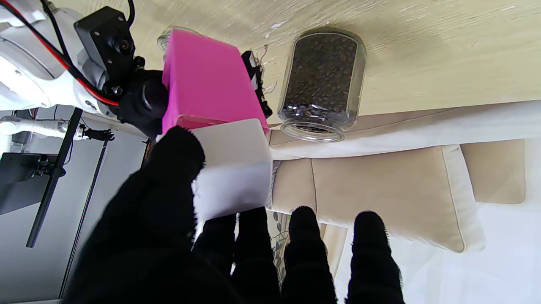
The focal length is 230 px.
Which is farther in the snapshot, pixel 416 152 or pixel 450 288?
pixel 416 152

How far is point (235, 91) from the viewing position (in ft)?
0.509

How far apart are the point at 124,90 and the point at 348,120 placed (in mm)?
273

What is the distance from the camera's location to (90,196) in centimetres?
233.4

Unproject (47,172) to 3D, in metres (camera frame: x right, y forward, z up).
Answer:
(-1.016, 1.082, -0.079)

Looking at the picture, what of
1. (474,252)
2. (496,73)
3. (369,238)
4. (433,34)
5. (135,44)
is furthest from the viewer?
(135,44)

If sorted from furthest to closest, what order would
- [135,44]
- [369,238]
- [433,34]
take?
1. [135,44]
2. [433,34]
3. [369,238]

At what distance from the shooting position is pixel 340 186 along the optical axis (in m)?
0.697

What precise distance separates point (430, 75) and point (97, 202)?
2.881 metres

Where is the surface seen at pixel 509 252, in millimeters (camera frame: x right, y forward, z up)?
(394, 358, -153)

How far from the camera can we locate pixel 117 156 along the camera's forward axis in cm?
248.5

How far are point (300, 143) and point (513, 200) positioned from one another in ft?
1.889

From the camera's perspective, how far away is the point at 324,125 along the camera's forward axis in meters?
0.312

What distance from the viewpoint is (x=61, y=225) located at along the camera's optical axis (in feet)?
7.222

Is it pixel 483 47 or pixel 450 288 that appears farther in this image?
pixel 450 288

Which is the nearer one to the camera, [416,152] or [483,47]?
[483,47]

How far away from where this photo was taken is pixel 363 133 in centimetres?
67.8

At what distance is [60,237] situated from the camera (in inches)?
86.81

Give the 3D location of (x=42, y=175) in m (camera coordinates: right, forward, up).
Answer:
(-1.032, 1.070, -0.088)

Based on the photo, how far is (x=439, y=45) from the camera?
0.306m

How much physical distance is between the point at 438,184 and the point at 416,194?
4.8cm

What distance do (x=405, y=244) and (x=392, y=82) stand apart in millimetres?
339

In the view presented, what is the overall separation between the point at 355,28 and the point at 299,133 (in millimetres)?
165
